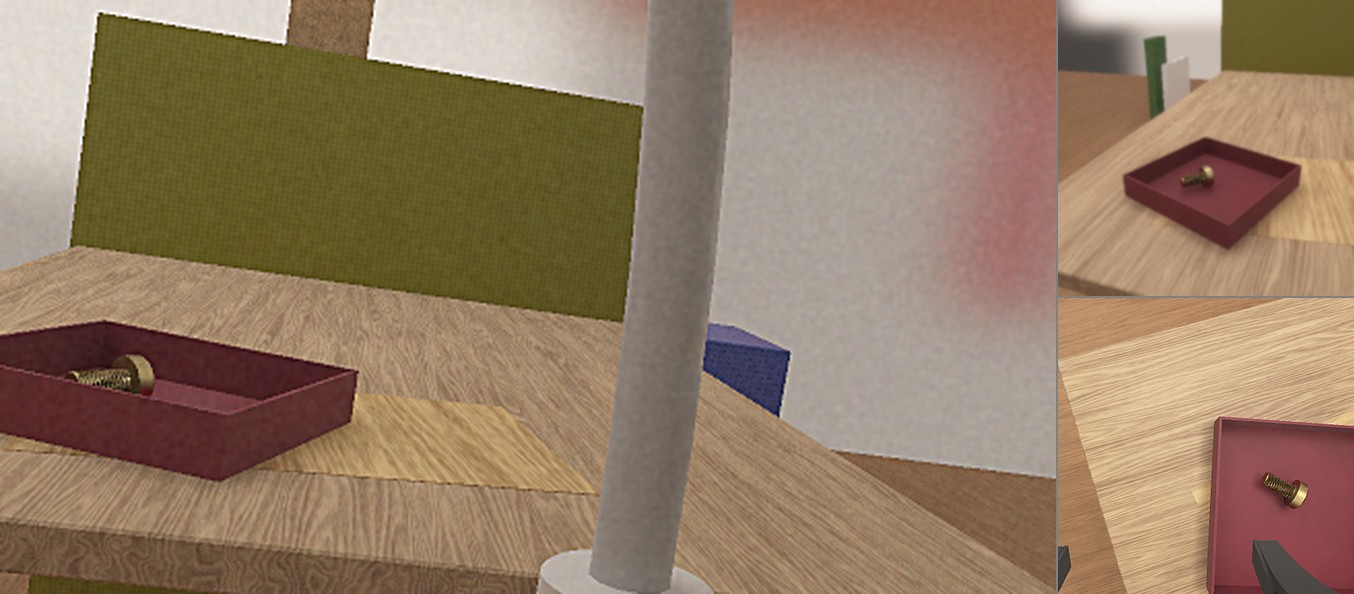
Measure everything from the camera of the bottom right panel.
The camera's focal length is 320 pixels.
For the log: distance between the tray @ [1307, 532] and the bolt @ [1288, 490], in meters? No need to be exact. about 0.08 metres
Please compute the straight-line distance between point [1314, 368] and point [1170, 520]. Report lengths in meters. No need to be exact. about 0.30 metres
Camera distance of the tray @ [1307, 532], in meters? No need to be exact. about 0.45 metres
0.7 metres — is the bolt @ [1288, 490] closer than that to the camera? yes
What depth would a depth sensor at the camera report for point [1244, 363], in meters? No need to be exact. about 0.47 metres
